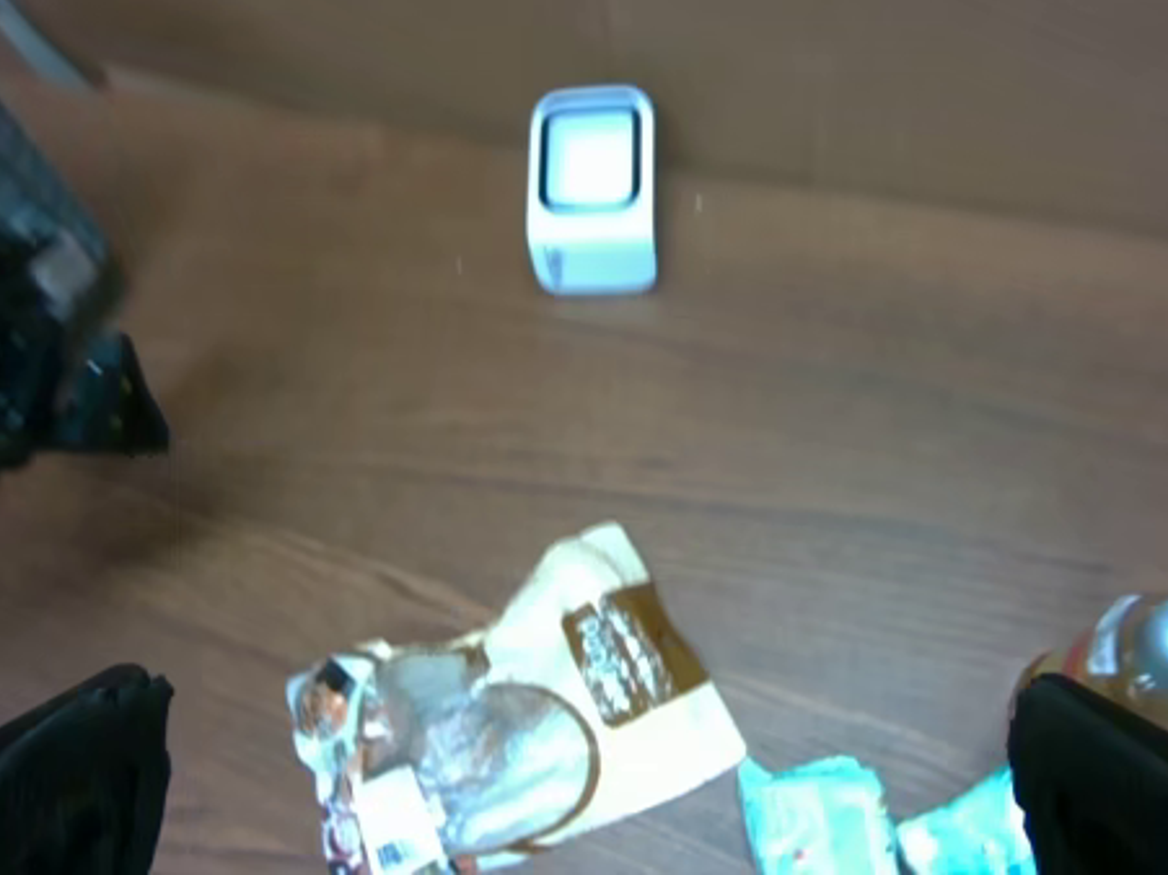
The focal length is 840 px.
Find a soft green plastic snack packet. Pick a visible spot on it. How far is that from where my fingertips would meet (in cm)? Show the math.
Where the fingertips would meet: at (606, 713), depth ≈ 9.5 cm
Soft green plastic snack packet: at (814, 806), depth ≈ 41.0 cm
Forward = object depth - fingertip depth = 41.0 - 9.5 = 31.5 cm
Right of the fingertips ≈ 10.1 cm
Down from the fingertips ≈ 16.2 cm
Straight-line distance = √(forward² + right² + down²) = √(31.5² + 10.1² + 16.2²) = 36.8 cm
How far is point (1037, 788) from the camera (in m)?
0.090
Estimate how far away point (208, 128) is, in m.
0.801
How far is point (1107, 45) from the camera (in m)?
0.481
